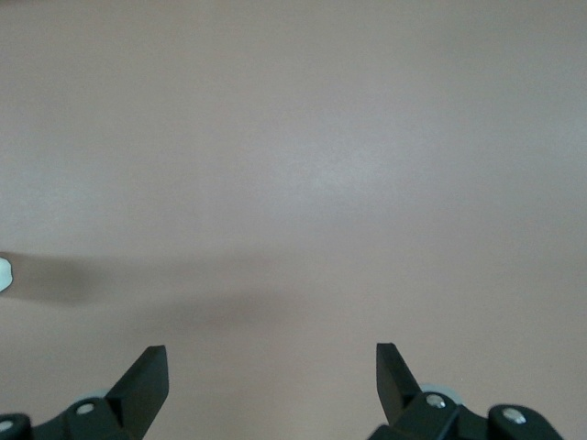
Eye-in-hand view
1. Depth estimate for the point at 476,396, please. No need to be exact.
I'd say 64 cm.
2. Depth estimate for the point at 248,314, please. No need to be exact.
I'd say 61 cm.
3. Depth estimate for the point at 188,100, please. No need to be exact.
I'd say 58 cm.
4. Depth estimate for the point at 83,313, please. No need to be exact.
I'd say 60 cm.
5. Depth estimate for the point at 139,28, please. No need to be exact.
I'd say 57 cm.
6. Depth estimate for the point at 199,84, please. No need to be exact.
I'd say 58 cm.
